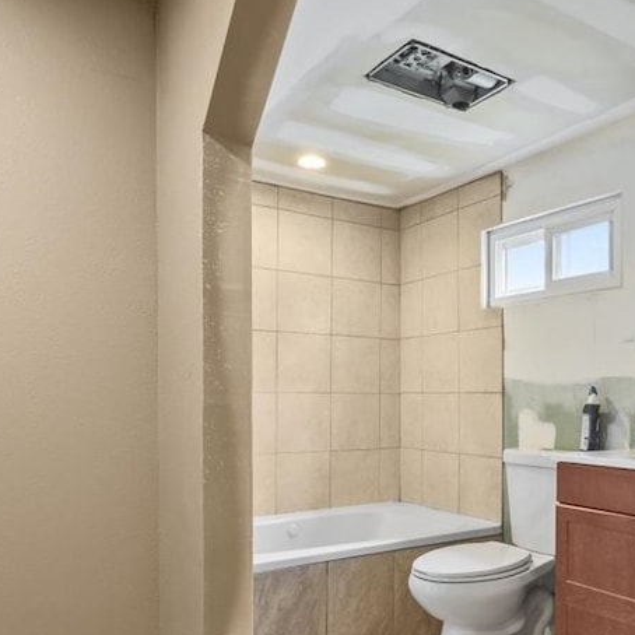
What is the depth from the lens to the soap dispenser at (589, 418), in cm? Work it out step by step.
Edges: (592, 385), (588, 451)
Actual span parallel to the image plane ≈ 27.0 cm
Span in the image = √((592 - 588)² + (451 - 385)²) = 66 px
Focal length ≈ 610 px
Depth = focal length · actual span / span in the image = 610 · 27.0 / 66 = 249.5 cm
